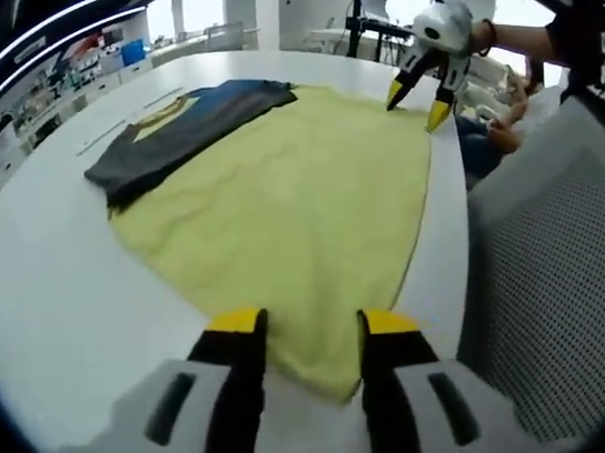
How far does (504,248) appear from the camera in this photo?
136mm

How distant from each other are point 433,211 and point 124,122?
528 mm

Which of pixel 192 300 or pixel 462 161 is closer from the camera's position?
pixel 192 300

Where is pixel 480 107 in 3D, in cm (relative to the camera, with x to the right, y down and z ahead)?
(95.0, -62.2, 85.3)

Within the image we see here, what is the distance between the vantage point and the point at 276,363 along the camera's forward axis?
0.11 m

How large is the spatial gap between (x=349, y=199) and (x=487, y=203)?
14.0 centimetres

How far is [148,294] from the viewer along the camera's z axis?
0.13 m

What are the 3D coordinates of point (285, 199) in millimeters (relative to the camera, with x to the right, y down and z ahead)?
(-14, -22, 188)

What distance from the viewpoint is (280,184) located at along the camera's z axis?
199 millimetres

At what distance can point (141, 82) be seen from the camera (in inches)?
22.25

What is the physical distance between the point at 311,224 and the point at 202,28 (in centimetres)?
590.8

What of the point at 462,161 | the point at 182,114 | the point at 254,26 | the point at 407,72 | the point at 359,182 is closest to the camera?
the point at 359,182

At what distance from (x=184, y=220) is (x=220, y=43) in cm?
293.7

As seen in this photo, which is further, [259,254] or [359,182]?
[359,182]

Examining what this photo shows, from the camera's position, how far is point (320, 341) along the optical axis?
0.12 meters

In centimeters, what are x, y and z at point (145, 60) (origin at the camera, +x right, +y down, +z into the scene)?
(-161.5, -162.9, 149.9)

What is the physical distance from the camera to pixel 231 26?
75.12 inches

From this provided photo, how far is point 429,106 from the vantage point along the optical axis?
13.75 inches

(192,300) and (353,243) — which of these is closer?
(192,300)

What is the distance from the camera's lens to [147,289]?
0.445 ft

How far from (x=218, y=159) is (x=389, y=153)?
0.597ft

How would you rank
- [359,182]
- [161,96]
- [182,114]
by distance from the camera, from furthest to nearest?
1. [161,96]
2. [182,114]
3. [359,182]

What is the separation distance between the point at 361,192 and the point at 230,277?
0.409ft
